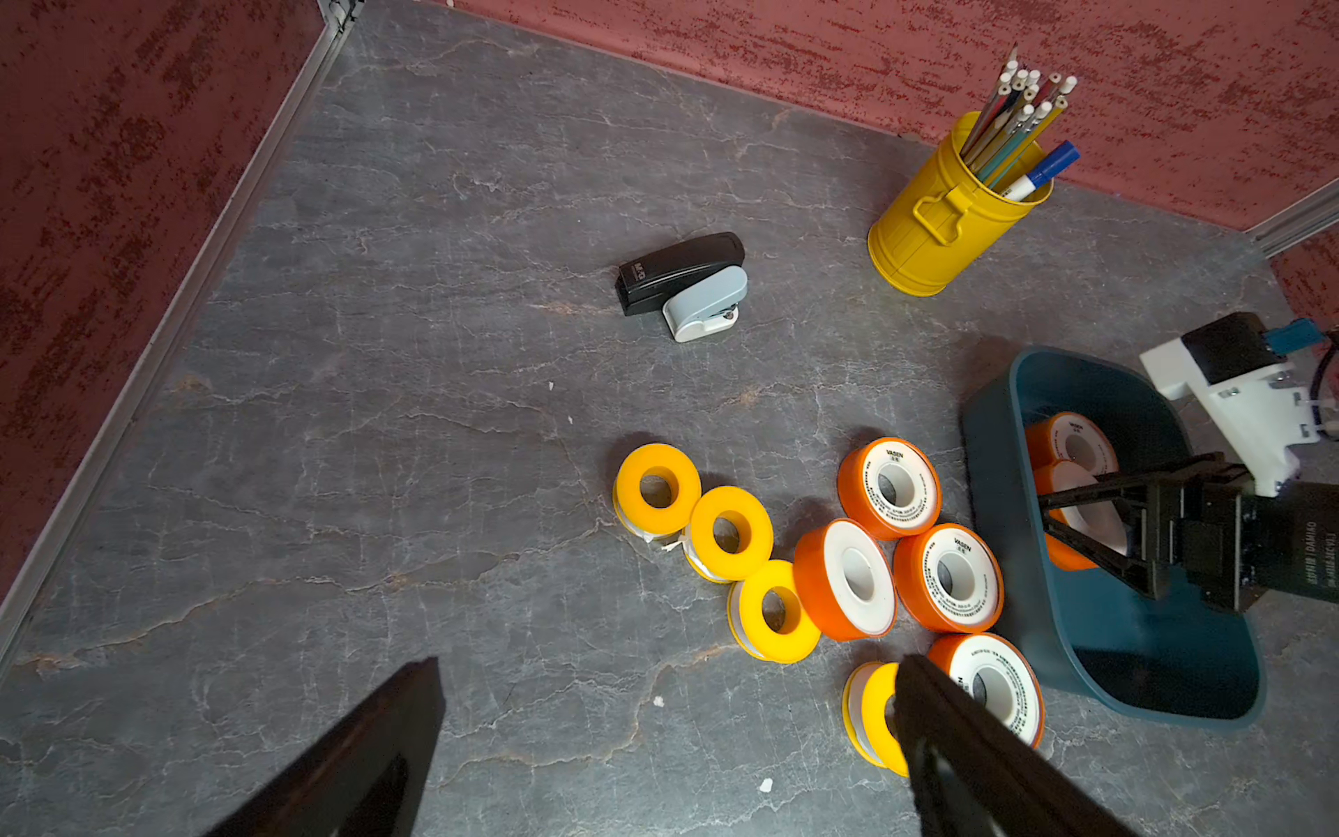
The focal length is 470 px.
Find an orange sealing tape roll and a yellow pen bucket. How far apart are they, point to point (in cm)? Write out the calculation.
Orange sealing tape roll: pixel (890, 492), depth: about 37.9 cm
Yellow pen bucket: pixel (946, 219), depth: about 38.8 cm
Difference in the image plane: about 21.6 cm
Depth difference = 38.8 - 37.9 = 0.9 cm
Straight-line distance = sqrt(difference in the image plane^2 + depth difference^2) = sqrt(21.6^2 + 0.9^2) = 21.6 cm
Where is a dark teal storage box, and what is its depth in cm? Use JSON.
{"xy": [1164, 658], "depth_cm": 35.7}
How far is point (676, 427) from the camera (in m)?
0.358
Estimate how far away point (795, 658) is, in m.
0.292
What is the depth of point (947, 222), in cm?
38.8
